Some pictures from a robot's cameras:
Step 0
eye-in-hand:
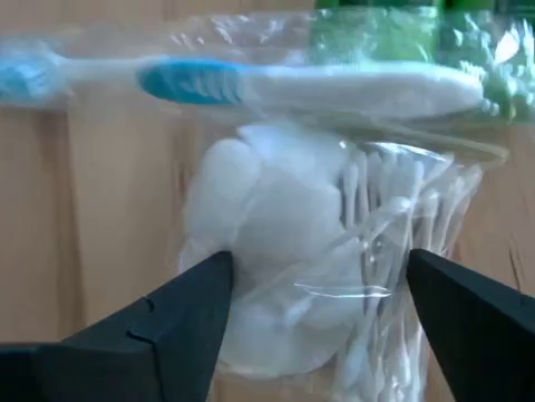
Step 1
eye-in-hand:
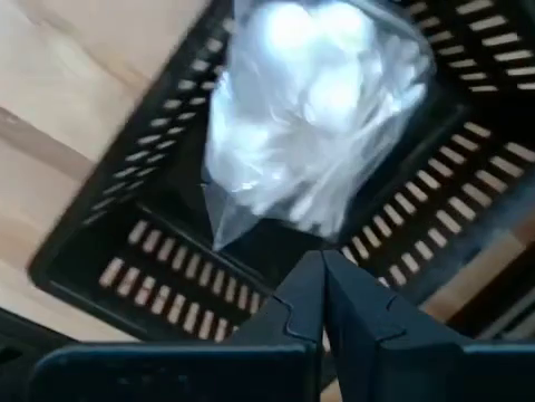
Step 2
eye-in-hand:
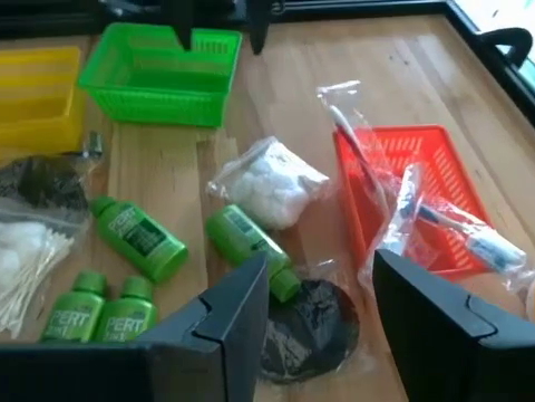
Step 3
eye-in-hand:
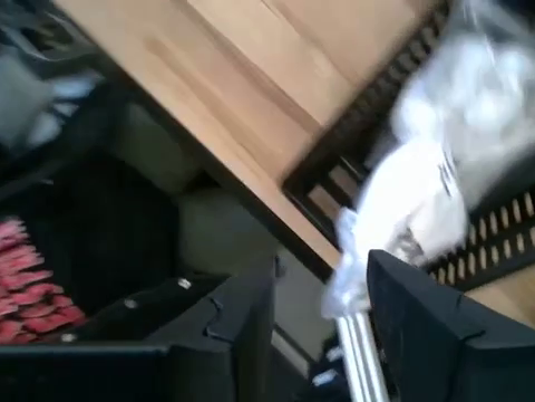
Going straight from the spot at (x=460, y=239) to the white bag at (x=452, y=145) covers 0.048 metres.
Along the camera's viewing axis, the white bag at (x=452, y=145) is 0.145 metres out.
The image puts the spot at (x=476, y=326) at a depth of 0.059 metres.
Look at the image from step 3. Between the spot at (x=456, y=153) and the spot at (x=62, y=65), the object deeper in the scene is the spot at (x=62, y=65).
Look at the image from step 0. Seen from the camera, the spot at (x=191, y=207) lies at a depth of 0.104 metres.
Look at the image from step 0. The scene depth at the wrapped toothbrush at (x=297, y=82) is 0.089 metres.
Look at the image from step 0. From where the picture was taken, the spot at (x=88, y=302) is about 0.126 metres away.
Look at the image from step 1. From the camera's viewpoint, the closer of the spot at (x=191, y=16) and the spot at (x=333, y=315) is the spot at (x=333, y=315).
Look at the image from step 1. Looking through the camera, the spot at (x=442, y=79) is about 0.146 metres away.
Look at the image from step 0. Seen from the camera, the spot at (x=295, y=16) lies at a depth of 0.115 metres.
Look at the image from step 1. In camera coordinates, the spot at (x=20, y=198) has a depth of 0.158 metres.
